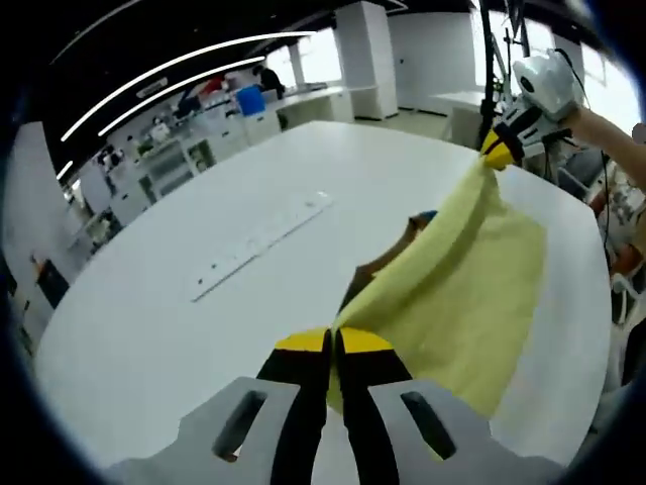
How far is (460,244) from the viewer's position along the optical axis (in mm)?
222

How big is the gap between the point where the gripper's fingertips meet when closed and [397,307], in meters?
0.068

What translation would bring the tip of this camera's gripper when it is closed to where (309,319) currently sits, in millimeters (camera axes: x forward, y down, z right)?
(97, 39, -22)

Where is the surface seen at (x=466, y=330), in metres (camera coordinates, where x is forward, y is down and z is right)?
(0.167, 0.093, 0.133)

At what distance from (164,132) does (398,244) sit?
234.59 inches

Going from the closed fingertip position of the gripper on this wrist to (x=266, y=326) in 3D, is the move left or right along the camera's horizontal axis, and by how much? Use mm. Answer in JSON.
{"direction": "left", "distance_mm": 71}

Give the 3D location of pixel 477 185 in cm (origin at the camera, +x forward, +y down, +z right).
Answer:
(22.5, -6.7, 18.9)

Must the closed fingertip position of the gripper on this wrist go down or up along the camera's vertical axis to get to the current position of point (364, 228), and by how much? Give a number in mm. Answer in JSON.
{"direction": "up", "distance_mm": 63}

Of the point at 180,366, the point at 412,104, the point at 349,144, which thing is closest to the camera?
the point at 180,366

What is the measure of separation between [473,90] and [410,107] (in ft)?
5.083

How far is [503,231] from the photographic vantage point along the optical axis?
0.237 meters

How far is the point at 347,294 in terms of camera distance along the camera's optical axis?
0.768 feet

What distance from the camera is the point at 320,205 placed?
0.377m

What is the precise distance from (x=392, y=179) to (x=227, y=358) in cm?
41.0

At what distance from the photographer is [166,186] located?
150.0cm

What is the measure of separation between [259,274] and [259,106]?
241.9 centimetres

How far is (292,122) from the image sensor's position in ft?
10.358

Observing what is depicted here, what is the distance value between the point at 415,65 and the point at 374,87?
55.64 inches

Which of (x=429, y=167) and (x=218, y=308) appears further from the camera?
(x=429, y=167)

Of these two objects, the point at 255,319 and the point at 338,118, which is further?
the point at 338,118

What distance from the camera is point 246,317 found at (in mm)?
231

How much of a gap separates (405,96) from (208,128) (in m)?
4.081

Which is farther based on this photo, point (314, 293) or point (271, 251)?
point (271, 251)

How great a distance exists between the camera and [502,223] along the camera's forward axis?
23.8 centimetres

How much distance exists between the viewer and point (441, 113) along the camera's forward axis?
3.501 metres

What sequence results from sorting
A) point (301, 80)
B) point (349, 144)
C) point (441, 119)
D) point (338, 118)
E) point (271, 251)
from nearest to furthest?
1. point (271, 251)
2. point (349, 144)
3. point (338, 118)
4. point (441, 119)
5. point (301, 80)

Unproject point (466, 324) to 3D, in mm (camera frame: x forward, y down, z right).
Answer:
(172, 88, 135)
